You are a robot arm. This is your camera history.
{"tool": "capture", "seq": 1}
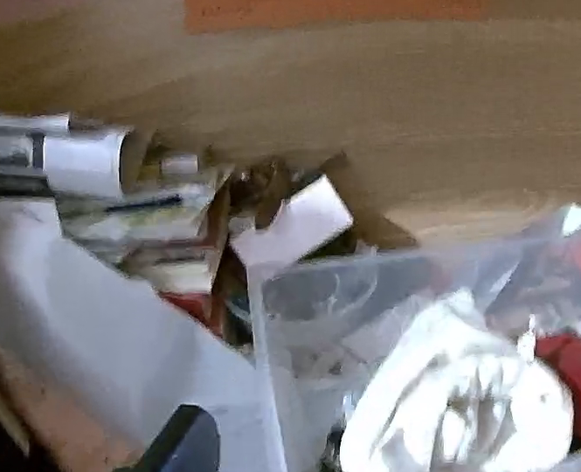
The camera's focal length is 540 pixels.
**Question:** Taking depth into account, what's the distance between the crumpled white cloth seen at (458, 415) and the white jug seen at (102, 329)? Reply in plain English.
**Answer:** Roughly 0.180 m in a straight line.

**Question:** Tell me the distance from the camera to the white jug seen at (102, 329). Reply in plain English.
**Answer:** About 0.262 m.

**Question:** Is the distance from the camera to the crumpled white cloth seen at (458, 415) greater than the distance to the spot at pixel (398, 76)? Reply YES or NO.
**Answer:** NO

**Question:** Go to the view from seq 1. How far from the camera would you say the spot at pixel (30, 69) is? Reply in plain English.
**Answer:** 0.343 m from the camera.

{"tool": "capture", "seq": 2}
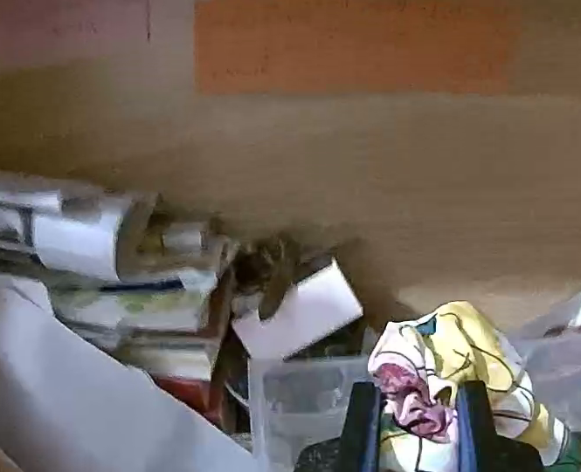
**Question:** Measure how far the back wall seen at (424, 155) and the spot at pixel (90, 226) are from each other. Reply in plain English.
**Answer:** I get 0.220 m.

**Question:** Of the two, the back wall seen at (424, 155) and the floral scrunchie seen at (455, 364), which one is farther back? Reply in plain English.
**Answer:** That would be the back wall.

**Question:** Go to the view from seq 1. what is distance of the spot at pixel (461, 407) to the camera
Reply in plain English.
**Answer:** Depth: 0.177 m.

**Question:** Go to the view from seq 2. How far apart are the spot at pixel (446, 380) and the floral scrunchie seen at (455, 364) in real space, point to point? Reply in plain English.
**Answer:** Roughly 0.005 m.

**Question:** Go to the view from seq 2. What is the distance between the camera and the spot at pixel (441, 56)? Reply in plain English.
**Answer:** 0.320 m or so.

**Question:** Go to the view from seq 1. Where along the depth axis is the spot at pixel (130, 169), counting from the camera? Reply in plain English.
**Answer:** Depth: 0.309 m.

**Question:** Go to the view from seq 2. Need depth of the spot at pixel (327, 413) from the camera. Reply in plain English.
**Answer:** 0.296 m or so.

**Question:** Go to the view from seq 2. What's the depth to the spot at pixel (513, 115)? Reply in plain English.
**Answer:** That's 0.334 m.

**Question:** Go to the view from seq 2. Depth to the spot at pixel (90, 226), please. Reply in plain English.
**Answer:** 0.228 m from the camera.

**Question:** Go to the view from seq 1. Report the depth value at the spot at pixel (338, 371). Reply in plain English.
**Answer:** I'd estimate 0.317 m.

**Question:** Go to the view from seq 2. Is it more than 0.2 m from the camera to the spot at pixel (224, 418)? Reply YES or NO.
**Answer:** YES

